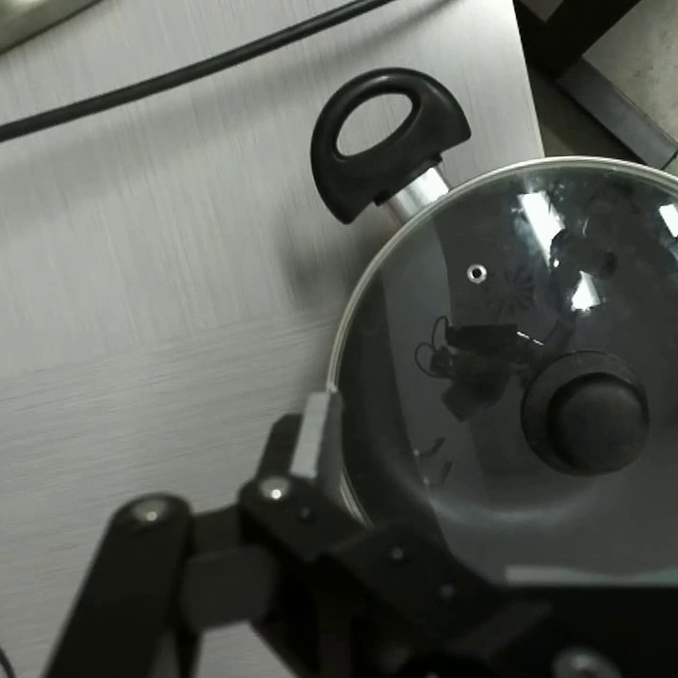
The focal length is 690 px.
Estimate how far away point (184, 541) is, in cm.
10.2
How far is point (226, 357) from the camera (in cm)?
47.2
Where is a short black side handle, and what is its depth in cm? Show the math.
Position in the image: (433, 117)
Endpoints: (313, 179), (444, 86)
Size in the image = sqrt((444 - 313)^2 + (179 - 86)^2) = 161 px
Real size ≈ 8.1 cm
Depth = focal length * real size / size in the image = 690 * 8.1 / 161 = 34.7 cm
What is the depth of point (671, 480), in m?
0.365
